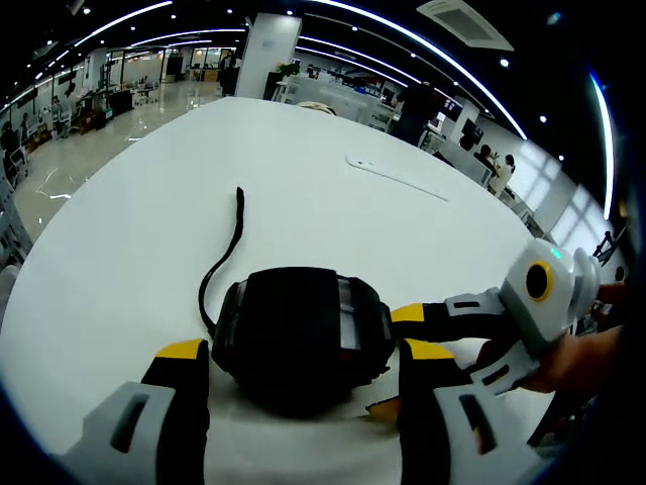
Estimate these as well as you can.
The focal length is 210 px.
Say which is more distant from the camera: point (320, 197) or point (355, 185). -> point (355, 185)
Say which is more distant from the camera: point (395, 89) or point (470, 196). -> point (395, 89)
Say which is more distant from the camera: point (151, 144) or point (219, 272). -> point (151, 144)
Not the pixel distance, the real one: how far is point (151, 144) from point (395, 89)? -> 658.1 cm
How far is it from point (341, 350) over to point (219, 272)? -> 13.2 cm
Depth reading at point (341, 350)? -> 6.3 cm
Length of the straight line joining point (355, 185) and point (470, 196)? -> 62.3 cm
